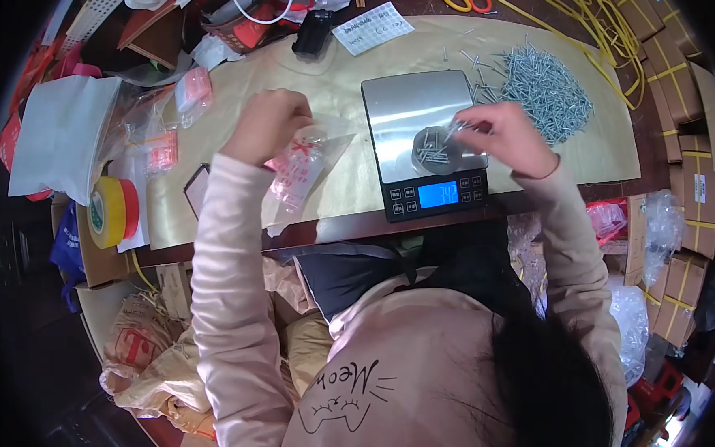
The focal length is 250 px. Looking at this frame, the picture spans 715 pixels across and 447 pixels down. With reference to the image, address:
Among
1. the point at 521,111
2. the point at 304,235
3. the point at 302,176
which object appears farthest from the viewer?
the point at 304,235

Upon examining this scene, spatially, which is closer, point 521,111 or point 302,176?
point 521,111

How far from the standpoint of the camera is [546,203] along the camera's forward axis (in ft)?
0.73

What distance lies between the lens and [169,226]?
410 millimetres

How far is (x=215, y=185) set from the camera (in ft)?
0.69

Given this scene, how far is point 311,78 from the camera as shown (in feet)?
1.22

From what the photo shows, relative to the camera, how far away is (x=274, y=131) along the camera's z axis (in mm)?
223

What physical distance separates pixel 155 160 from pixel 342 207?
1.352 feet

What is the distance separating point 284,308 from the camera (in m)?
0.89

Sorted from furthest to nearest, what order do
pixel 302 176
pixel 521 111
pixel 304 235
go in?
pixel 304 235 > pixel 302 176 > pixel 521 111

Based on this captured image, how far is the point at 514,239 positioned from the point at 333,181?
2.664ft

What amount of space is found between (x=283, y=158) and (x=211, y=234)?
0.511 feet

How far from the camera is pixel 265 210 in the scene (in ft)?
1.31

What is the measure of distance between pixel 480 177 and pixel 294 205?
0.29 meters

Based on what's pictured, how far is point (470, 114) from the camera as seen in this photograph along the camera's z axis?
245 millimetres

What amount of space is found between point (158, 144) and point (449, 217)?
0.57m

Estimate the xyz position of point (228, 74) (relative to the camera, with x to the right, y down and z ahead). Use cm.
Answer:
(-26.0, -29.7, 38.5)

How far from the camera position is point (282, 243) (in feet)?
1.33

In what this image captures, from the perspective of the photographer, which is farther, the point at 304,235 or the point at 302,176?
the point at 304,235

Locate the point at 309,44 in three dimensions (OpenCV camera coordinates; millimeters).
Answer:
(-89, -319, 355)

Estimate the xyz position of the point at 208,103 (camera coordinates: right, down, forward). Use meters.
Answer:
(-0.281, -0.225, 0.369)

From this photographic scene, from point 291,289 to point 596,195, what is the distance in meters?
0.74
